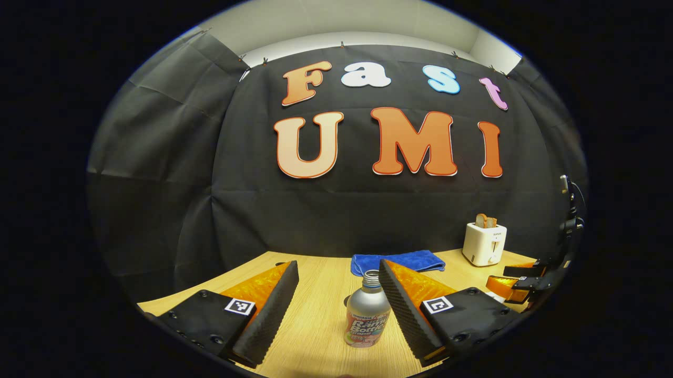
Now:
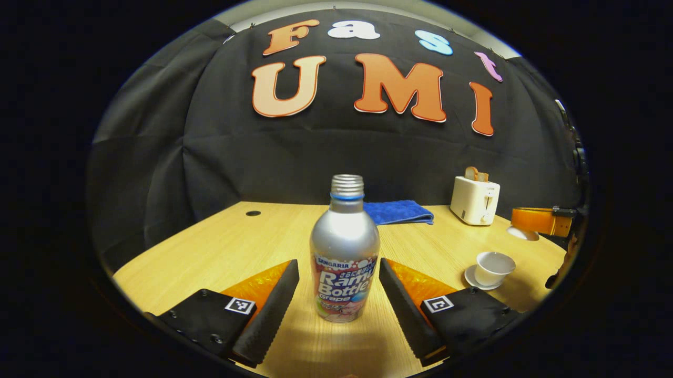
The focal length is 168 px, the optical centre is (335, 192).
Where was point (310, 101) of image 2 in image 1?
[332, 165]
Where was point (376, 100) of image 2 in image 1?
[393, 161]
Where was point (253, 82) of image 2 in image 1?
[276, 137]
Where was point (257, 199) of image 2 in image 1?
[284, 251]
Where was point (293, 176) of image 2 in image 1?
[318, 233]
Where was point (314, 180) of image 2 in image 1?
[337, 237]
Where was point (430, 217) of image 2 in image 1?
[441, 265]
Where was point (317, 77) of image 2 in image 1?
[337, 138]
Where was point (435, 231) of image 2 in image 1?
[446, 277]
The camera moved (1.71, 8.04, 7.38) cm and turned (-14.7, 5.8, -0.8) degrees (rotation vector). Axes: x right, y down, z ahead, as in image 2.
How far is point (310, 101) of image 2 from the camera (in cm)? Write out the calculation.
Match in image 1: (332, 165)
Lens distortion: too large to triangulate
Depth by eye ≈ 50.0 cm
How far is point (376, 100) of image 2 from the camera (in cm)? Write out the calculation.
Match in image 1: (393, 161)
Lens distortion: too large to triangulate
Depth by eye ≈ 48.7 cm
